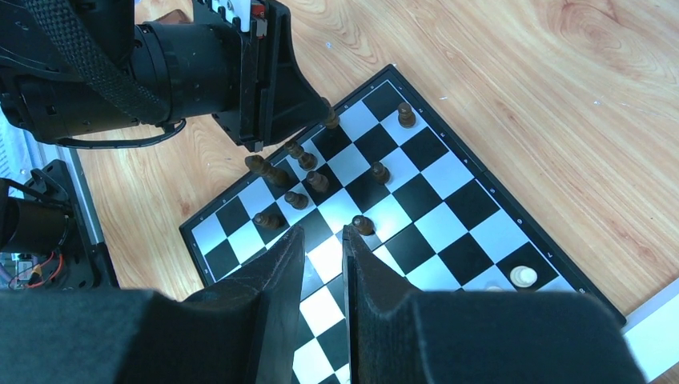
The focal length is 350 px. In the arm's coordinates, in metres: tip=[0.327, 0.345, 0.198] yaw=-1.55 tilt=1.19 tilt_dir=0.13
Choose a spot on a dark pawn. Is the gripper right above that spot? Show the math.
Dark pawn: pixel (406, 116)
Where the gripper would land: (382, 269)
Offset right in the image ≈ 0.032 m
Offset up in the image ≈ 0.130 m
Image right, in the arm's axes = (cos(yaw), sin(yaw)) = (cos(-1.55), sin(-1.55)) = (0.021, -1.000)
Image up, in the arm's axes = (-sin(yaw), cos(yaw)) = (1.000, 0.021)
Move = offset right × image right + offset up × image up = 0.032 × (0.021, -1.000) + 0.130 × (1.000, 0.021) = (0.131, -0.029) m
Goal = tip + move = (0.327, 0.345) + (0.131, -0.029) = (0.458, 0.316) m
Distance to move = √(0.131² + (-0.029)²) = 0.134 m
Lined up (within 0.02 m)? 0.134 ≥ 0.02, so no
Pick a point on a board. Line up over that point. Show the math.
Board: pixel (456, 234)
Where the gripper would land: (382, 269)
Offset right in the image ≈ 0.065 m
Offset up in the image ≈ 0.026 m
Image right, in the arm's axes = (cos(yaw), sin(yaw)) = (cos(-1.55), sin(-1.55)) = (0.021, -1.000)
Image up, in the arm's axes = (-sin(yaw), cos(yaw)) = (1.000, 0.021)
Move = offset right × image right + offset up × image up = 0.065 × (0.021, -1.000) + 0.026 × (1.000, 0.021) = (0.027, -0.064) m
Goal = tip + move = (0.327, 0.345) + (0.027, -0.064) = (0.354, 0.281) m
Distance to move = √(0.027² + (-0.064)²) = 0.069 m
Lined up already (within 0.02 m)? 0.069 ≥ 0.02, so no
